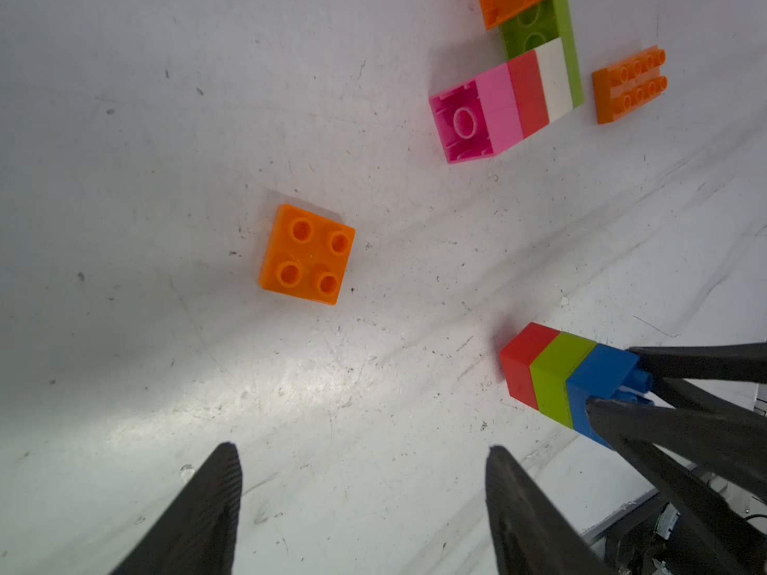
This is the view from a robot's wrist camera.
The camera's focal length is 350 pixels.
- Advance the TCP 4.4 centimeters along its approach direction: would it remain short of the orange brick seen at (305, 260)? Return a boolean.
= True
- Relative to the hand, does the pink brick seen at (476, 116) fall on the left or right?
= right
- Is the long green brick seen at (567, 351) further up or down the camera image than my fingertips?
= Up
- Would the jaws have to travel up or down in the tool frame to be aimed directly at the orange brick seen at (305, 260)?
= up
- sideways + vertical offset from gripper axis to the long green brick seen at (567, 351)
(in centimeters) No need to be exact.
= 10 to the right, then 3 down
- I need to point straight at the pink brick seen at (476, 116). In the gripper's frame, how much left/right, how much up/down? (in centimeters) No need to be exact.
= 5 to the right, then 7 up
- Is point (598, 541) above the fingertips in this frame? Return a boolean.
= False
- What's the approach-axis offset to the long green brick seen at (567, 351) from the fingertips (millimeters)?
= 82
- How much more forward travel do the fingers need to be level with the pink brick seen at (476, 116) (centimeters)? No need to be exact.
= 10
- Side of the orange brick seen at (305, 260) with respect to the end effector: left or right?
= left
